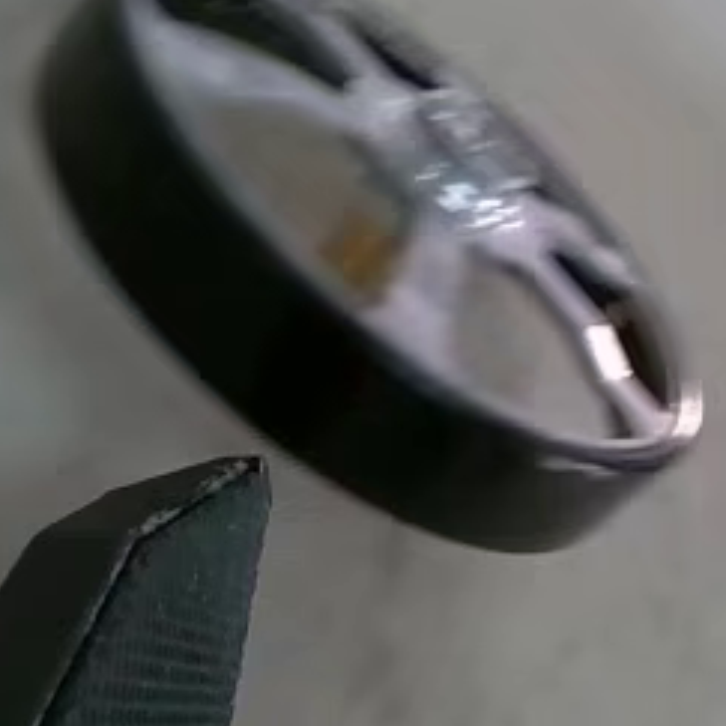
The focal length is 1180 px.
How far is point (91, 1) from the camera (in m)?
0.12
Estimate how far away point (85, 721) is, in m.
0.06
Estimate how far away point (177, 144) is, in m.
0.11
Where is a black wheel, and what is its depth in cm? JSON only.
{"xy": [267, 261], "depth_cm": 11.1}
